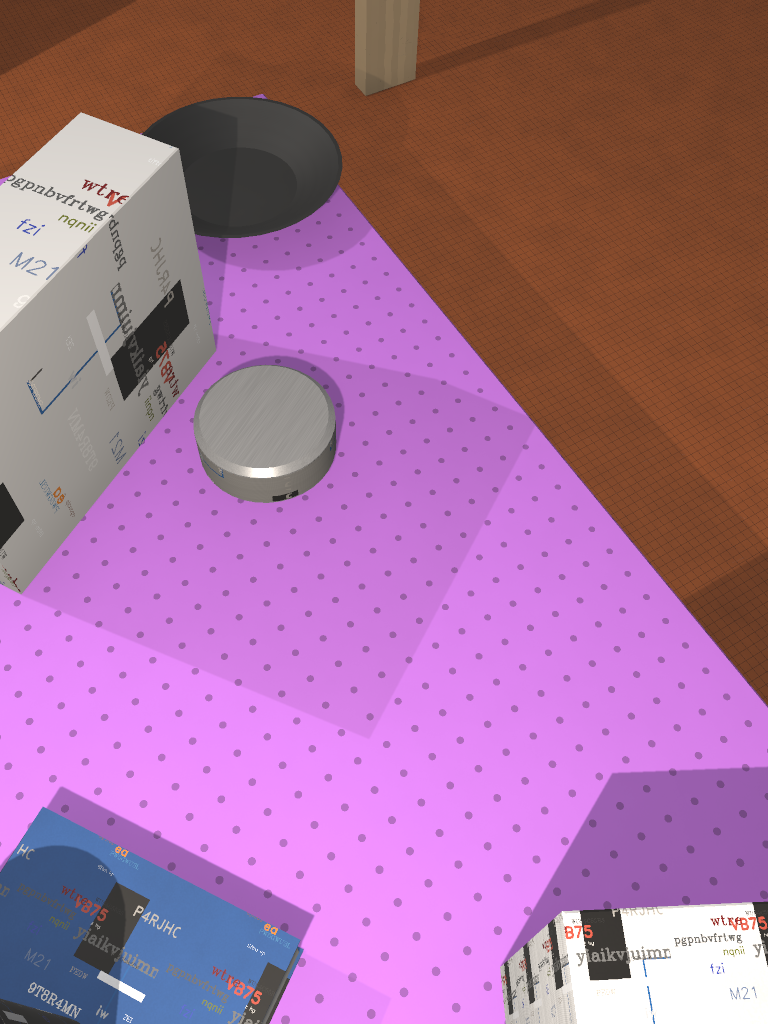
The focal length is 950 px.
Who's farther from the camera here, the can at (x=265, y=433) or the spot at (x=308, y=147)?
the spot at (x=308, y=147)

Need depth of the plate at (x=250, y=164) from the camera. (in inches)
28.8 inches

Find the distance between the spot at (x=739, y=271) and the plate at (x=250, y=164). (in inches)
44.4 inches

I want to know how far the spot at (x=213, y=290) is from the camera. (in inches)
26.3 inches

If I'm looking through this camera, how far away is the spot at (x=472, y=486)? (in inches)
23.1 inches

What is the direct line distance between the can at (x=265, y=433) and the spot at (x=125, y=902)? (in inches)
10.4 inches

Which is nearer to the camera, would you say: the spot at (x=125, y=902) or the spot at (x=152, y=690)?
the spot at (x=125, y=902)

